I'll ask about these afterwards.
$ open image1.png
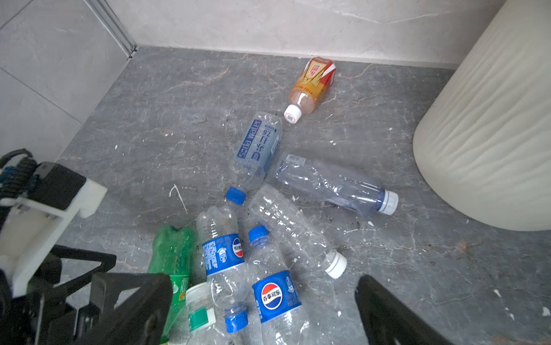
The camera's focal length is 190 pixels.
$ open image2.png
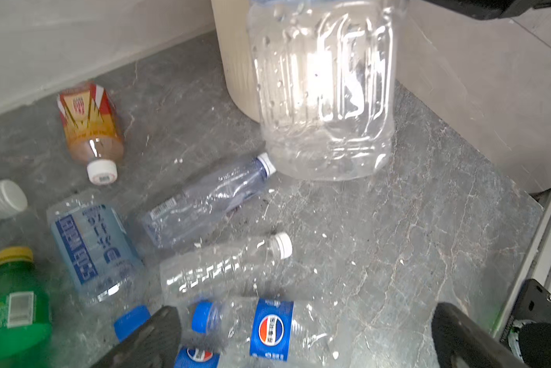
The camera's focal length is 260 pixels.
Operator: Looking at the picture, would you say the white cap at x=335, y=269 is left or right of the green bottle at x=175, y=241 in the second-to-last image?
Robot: Right.
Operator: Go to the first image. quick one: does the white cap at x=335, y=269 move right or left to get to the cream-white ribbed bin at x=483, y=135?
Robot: Right.
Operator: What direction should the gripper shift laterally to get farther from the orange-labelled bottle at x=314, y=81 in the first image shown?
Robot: Left.
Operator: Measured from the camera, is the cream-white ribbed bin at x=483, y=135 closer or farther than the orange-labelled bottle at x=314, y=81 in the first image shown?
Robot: Closer.
